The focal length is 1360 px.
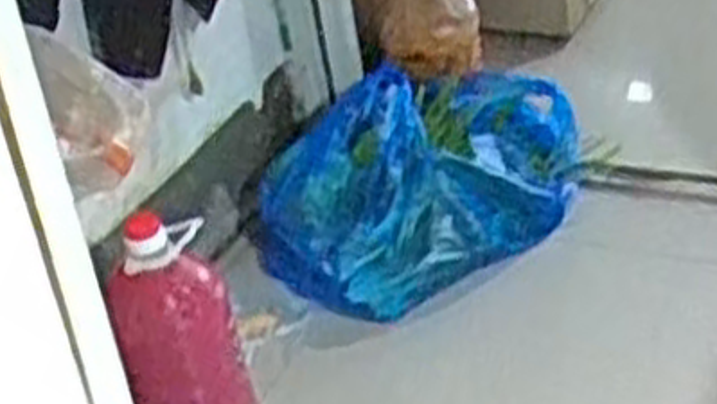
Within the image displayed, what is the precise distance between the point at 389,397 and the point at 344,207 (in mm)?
314

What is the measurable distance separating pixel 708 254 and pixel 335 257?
528mm

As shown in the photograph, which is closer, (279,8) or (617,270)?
(617,270)

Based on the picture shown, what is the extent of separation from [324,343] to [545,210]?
1.299 feet

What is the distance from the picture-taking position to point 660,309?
1834mm

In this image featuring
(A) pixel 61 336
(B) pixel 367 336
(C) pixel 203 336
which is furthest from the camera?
(B) pixel 367 336

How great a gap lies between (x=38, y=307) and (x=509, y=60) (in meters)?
2.032

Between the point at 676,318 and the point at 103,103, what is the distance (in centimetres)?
80.5

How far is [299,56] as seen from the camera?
7.116 ft

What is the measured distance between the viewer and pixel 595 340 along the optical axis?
180.1cm

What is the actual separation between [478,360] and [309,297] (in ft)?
0.882

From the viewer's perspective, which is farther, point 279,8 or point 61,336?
point 279,8

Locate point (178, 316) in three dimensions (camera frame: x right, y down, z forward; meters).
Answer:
(-0.209, 0.134, 1.627)

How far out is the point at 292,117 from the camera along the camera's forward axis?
2218 mm

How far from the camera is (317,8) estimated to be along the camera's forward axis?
84.15 inches

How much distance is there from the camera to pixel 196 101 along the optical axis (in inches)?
77.30

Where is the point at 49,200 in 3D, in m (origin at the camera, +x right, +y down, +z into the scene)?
(-0.117, -0.001, 0.528)

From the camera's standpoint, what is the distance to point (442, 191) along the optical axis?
6.394 ft

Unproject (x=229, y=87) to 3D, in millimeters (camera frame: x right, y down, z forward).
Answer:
(-192, -172, 2045)

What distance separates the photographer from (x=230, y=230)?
2.099 metres

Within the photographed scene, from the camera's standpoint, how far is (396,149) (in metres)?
1.968

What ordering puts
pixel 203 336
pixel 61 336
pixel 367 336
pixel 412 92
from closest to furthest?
1. pixel 61 336
2. pixel 203 336
3. pixel 367 336
4. pixel 412 92
